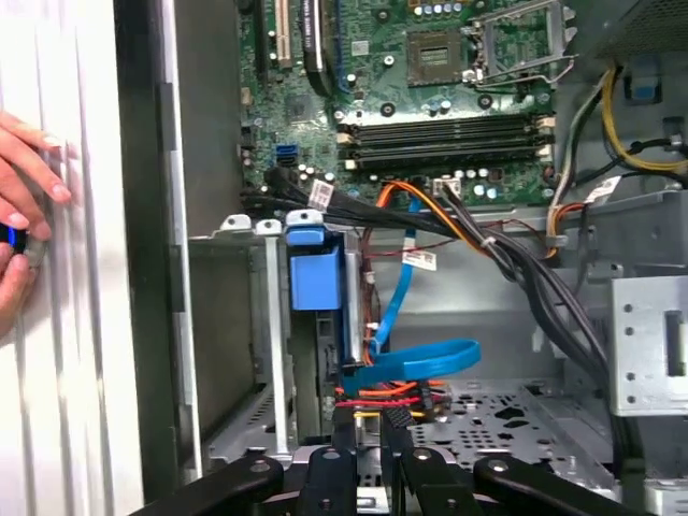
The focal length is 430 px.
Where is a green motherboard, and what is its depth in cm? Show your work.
Pixel: (402, 99)
Edge pixels: (242, 103), (552, 103)
Size in the image = 552 - 242 = 310 px
True size ≈ 24.5 cm
Depth = focal length * true size / size in the image = 430 * 24.5 / 310 = 34.0 cm
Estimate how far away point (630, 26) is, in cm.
24.9
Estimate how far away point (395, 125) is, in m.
0.331
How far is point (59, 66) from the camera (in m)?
0.391
